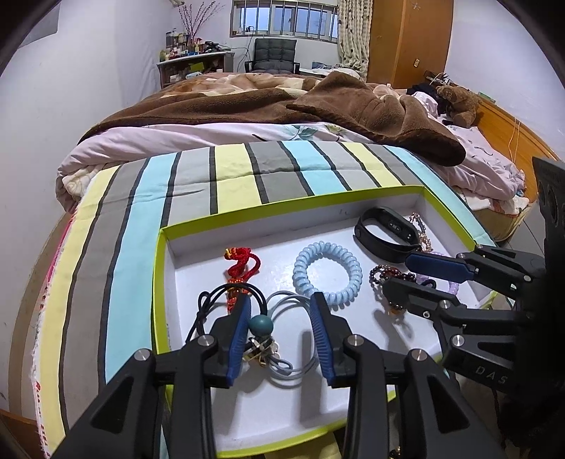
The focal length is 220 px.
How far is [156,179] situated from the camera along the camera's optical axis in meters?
0.233

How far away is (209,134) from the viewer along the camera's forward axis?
413 millimetres

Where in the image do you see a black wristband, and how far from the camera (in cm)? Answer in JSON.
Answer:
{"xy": [387, 231], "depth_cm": 19.9}

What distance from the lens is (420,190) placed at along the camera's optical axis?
8.39 inches

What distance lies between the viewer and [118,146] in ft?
1.201

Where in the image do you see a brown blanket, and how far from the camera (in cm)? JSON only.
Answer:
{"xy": [318, 106], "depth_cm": 50.6}

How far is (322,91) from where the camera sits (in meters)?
0.570

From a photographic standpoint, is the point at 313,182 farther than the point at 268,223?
Yes

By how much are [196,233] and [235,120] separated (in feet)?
1.552

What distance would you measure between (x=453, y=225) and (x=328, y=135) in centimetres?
35.4

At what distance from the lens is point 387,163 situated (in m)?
0.305

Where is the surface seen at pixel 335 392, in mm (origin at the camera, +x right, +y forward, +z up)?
(35, 109, -92)

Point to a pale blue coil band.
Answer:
(328, 272)

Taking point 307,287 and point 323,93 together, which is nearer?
point 307,287

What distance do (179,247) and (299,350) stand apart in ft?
0.382

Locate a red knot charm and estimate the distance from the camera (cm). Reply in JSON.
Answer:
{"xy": [242, 263], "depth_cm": 15.1}

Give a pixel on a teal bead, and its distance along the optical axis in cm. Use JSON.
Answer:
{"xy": [260, 325], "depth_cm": 10.8}

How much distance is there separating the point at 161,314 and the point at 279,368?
78 millimetres

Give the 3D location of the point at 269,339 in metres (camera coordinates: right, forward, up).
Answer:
(-0.005, 0.117, -0.055)

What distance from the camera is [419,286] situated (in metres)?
0.115

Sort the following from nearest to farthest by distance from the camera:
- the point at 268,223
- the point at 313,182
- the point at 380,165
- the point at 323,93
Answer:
the point at 268,223 < the point at 313,182 < the point at 380,165 < the point at 323,93

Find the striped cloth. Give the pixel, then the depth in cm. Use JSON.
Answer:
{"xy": [198, 184], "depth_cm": 23.0}

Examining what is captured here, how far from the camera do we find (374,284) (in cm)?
16.0
